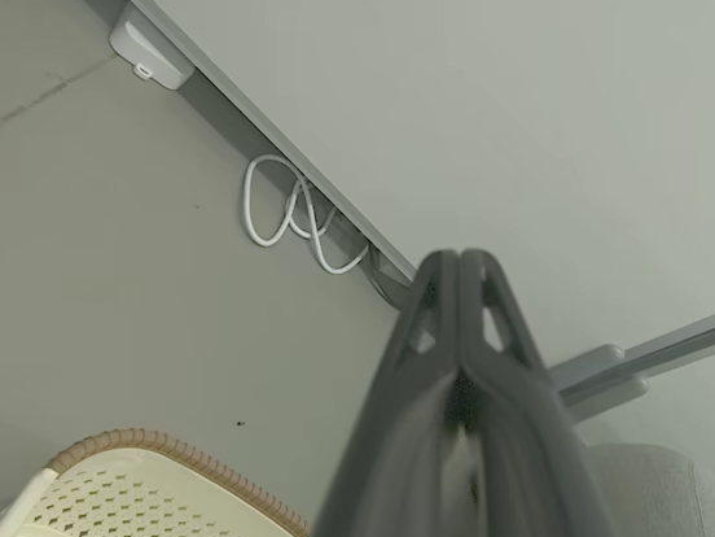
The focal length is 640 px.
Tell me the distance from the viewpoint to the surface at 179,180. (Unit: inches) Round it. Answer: That's 30 in.
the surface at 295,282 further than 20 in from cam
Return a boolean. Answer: true
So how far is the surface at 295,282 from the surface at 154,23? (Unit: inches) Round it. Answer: I get 14 in.
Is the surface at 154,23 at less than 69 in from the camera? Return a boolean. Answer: true
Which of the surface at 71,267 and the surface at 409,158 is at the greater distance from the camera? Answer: Probably the surface at 409,158.
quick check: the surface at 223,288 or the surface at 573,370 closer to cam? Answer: The surface at 223,288, by the look of it.
